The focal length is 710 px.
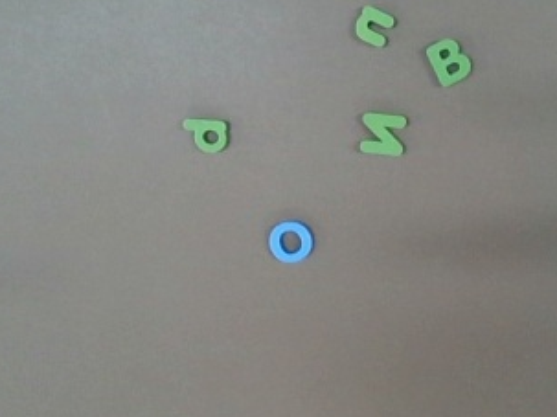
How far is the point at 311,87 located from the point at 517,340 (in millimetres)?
255

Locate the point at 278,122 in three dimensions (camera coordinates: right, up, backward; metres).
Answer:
(0.001, 0.064, -0.538)

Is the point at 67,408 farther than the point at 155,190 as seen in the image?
Yes

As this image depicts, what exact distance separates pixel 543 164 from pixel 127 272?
1.093 feet

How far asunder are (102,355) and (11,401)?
0.093m

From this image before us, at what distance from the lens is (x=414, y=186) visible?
534 millimetres

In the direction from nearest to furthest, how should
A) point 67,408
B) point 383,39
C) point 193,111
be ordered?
point 383,39, point 193,111, point 67,408

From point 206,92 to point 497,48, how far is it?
0.705ft

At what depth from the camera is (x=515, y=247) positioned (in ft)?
1.750

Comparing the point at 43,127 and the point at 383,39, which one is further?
the point at 43,127

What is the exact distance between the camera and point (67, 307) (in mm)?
592

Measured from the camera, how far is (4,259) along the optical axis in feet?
1.936

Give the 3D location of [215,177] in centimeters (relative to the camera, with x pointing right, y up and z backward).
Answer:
(-4.7, 2.3, -55.4)

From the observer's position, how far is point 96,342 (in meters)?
0.595

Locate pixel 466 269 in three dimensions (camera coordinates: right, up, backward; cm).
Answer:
(14.6, -4.7, -54.2)

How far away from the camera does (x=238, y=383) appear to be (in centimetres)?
58.7

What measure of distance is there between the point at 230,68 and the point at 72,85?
12.1 centimetres

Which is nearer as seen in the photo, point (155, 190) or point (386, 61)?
point (386, 61)

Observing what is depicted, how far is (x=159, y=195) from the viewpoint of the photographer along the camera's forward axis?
562mm

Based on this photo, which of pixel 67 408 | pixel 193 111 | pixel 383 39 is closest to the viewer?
pixel 383 39

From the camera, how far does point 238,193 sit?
1.816ft

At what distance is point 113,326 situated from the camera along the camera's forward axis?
590 mm

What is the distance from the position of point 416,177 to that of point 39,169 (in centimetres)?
29.1
